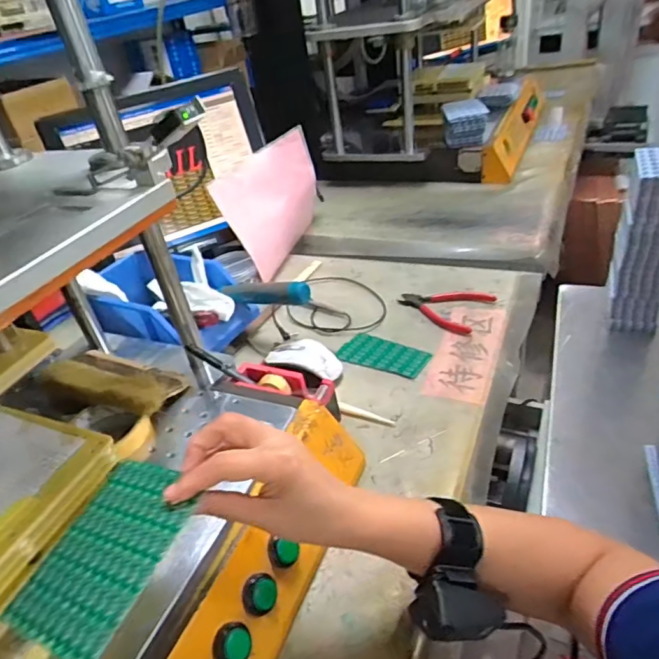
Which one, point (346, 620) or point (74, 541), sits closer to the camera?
point (74, 541)

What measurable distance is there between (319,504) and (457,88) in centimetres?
124.9

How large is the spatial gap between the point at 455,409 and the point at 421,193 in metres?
0.674

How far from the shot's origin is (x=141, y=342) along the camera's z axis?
73.9cm

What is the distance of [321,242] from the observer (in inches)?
43.54

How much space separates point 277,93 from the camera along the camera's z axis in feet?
4.155

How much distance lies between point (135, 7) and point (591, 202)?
1.891 metres

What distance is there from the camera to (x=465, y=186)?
117.1 centimetres

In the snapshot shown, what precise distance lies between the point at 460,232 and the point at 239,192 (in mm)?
457

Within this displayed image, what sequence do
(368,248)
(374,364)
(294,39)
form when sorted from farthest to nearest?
1. (294,39)
2. (368,248)
3. (374,364)

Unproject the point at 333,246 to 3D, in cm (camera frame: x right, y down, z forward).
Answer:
(0.9, -17.6, 109.8)

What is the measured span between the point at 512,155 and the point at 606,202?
0.758 metres

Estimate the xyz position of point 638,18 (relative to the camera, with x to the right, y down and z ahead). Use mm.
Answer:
(1106, -1110, 1888)

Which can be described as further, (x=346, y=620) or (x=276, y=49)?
(x=276, y=49)

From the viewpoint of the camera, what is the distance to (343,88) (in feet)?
6.906

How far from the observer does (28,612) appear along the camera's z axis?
0.310m

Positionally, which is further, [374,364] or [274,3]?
[274,3]

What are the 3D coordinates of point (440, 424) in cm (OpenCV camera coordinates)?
(13.2, 11.3, 60.5)

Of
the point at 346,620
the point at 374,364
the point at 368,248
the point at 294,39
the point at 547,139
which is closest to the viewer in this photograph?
the point at 346,620

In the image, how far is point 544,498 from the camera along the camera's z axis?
2.134ft

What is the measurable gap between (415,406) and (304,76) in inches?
36.91

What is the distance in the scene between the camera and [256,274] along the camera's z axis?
0.899m

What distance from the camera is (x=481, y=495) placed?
55.9 centimetres
